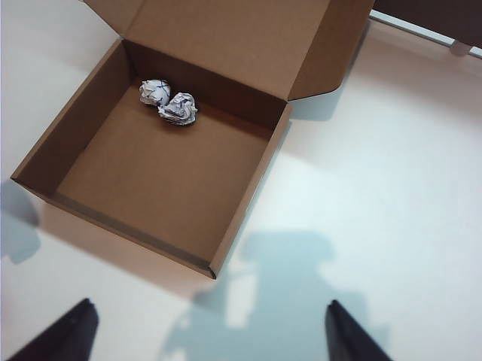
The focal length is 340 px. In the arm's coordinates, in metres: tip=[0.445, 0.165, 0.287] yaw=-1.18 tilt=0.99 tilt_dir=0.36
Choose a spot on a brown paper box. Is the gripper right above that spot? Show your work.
Brown paper box: at (91, 128)
Going straight down, the gripper lands at: (223, 332)
Error right in the image: about -0.159 m
Error up in the image: about 0.208 m
Image right, in the arm's axes = (cos(yaw), sin(yaw)) = (cos(-1.18), sin(-1.18)) = (0.381, -0.925)
Image up, in the arm's axes = (-sin(yaw), cos(yaw)) = (0.925, 0.381)
Move = error right * image right + error up * image up = -0.159 * (0.381, -0.925) + 0.208 * (0.925, 0.381) = (0.132, 0.226) m
Target = tip + move = (0.445, 0.165) + (0.132, 0.226) = (0.577, 0.391) m
Distance to move = sqrt(0.132^2 + 0.226^2) = 0.262 m
Lined up (within 0.02 m)? 0.262 >= 0.02, so no
